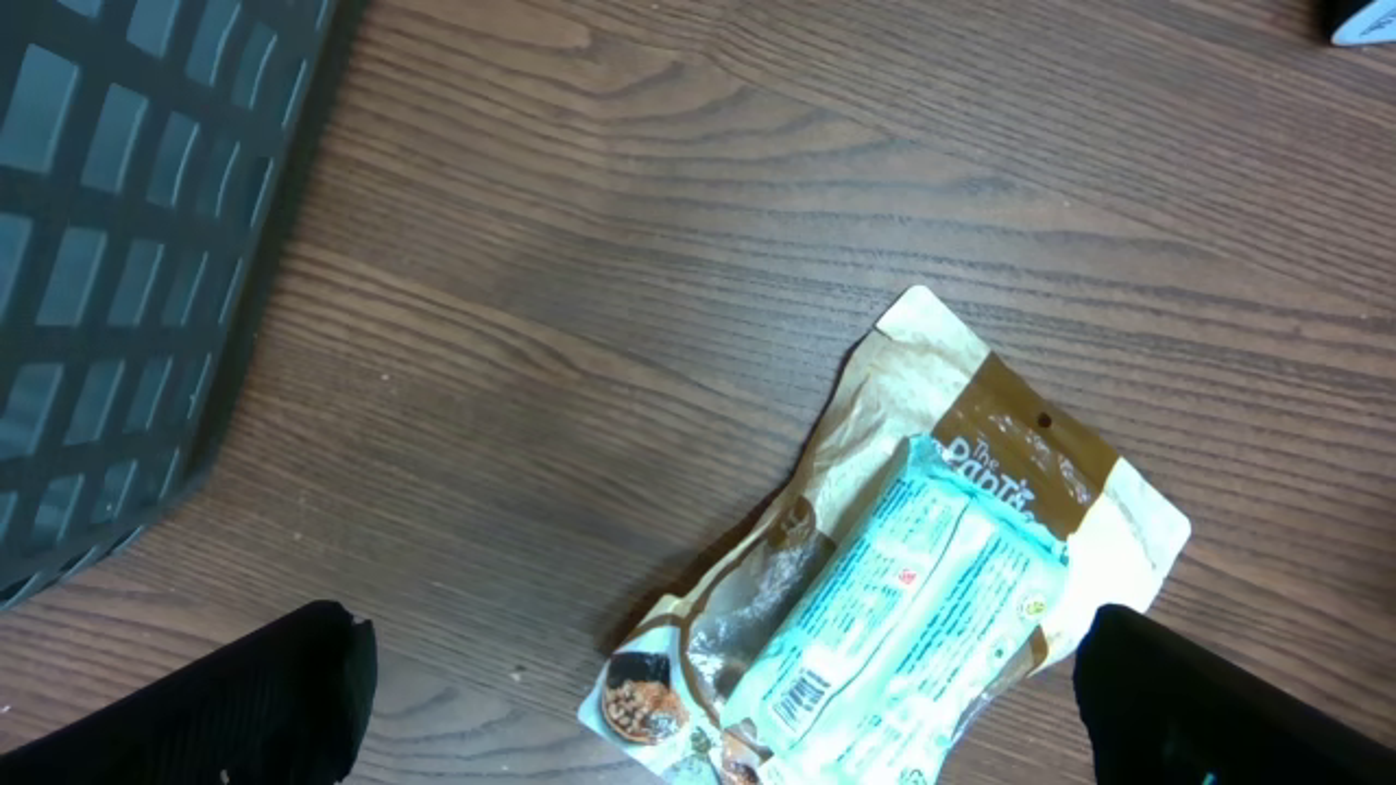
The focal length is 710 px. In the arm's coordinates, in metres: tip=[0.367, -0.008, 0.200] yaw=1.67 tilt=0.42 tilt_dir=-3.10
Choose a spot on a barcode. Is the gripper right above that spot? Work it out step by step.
Barcode: pixel (801, 698)
Going straight down, the gripper lands at: (684, 455)
Offset right in the picture ≈ 0.043 m
Offset up in the picture ≈ -0.082 m
Picture right, in the arm's axes = (cos(yaw), sin(yaw)) = (cos(1.67), sin(1.67)) = (-0.099, 0.995)
Picture up, in the arm's axes = (-sin(yaw), cos(yaw)) = (-0.995, -0.099)
Move = offset right × picture right + offset up × picture up = 0.043 × (-0.099, 0.995) + (-0.082) × (-0.995, -0.099) = (0.077, 0.051) m
Target = tip + move = (0.367, -0.008) + (0.077, 0.051) = (0.444, 0.043) m
Distance to move = √(0.077² + 0.051²) = 0.092 m
Lined up (within 0.02 m)? 0.092 ≥ 0.02, so no
